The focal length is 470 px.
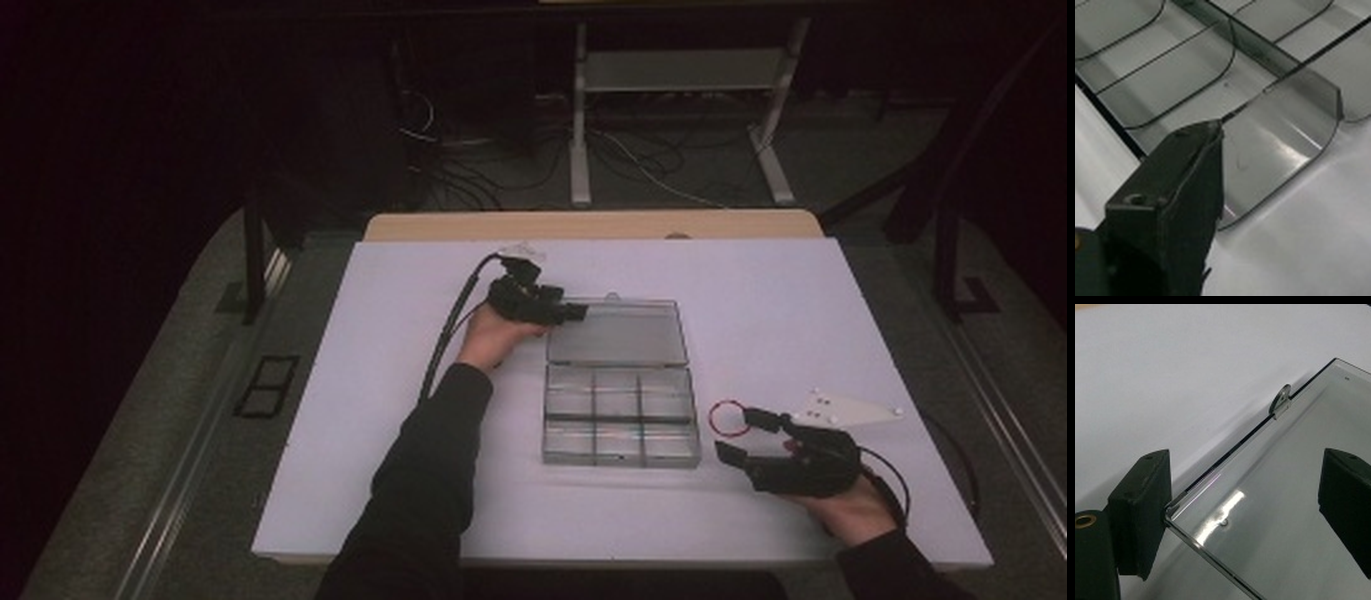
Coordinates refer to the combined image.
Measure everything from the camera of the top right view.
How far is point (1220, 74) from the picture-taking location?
19.9 centimetres

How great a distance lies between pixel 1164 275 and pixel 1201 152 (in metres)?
0.02

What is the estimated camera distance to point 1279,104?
0.428 feet

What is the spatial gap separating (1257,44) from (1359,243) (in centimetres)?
8.4

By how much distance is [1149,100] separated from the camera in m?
0.20

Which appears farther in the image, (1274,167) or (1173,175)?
(1274,167)

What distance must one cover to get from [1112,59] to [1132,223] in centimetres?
16.8

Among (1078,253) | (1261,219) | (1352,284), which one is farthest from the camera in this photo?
(1261,219)

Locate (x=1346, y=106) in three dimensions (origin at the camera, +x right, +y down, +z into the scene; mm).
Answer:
(41, -14, 154)

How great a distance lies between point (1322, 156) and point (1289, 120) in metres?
0.03

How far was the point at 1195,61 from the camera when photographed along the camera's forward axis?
0.21 m

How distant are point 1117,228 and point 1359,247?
0.298 ft

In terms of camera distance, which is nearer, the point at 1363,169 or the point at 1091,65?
the point at 1363,169

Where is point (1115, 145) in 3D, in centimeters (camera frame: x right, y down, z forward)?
(-4.0, -0.1, 19.2)

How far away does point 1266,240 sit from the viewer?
149mm

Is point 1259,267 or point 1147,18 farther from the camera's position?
point 1147,18

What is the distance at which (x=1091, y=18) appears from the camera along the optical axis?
0.24 m

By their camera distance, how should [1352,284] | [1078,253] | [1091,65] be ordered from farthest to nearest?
[1091,65] → [1352,284] → [1078,253]

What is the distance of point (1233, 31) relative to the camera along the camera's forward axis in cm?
18.8

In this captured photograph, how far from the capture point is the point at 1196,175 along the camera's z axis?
80mm

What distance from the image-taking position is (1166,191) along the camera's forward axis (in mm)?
72

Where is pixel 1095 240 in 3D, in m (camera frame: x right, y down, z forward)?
(-0.017, 0.012, 0.069)

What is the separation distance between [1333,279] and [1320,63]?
2.46 inches
